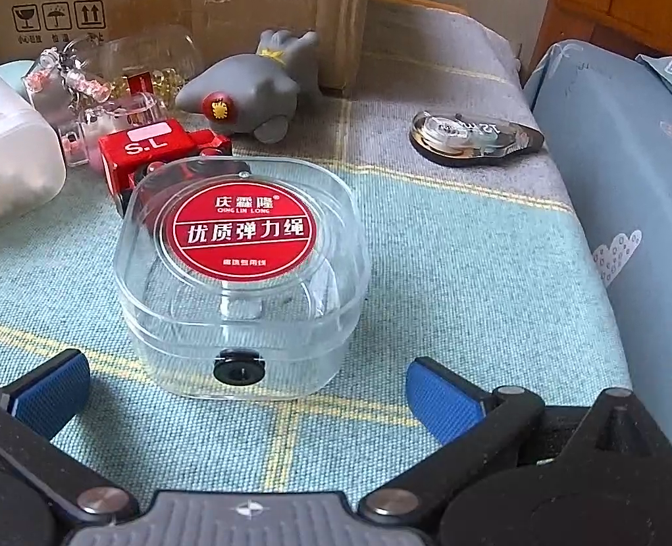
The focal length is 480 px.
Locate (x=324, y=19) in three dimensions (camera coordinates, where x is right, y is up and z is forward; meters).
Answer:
(-0.002, 0.138, 0.244)

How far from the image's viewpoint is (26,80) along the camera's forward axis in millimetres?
184

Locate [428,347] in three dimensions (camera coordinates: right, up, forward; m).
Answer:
(0.033, -0.026, 0.173)

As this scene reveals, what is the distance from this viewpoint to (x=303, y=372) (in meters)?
0.140

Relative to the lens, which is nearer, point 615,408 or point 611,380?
point 615,408

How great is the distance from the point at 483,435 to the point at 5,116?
204mm

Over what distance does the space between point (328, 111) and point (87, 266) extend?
16.3 cm

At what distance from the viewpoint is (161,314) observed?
0.407ft

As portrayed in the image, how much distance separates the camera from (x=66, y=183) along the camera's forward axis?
7.92 inches

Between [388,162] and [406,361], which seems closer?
[406,361]

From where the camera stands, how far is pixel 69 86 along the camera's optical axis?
19.2 centimetres

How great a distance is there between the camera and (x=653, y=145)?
1.963 feet

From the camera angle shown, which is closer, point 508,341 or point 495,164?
point 508,341

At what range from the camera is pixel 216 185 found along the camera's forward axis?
15.3 cm

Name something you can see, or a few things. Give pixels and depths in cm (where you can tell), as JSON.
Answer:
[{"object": "checked cloth", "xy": [431, 321], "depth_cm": 18.1}, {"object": "flat dark-rimmed tape dispenser", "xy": [477, 137], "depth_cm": 25.8}, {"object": "clear jar", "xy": [148, 64]}, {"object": "grey toy", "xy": [253, 84], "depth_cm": 20.1}, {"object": "clear plastic case", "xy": [243, 275]}, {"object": "red toy block", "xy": [148, 156]}]

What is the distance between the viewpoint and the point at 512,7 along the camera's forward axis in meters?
1.011

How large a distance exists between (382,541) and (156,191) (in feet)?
0.422

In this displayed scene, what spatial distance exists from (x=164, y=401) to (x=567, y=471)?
4.64 inches
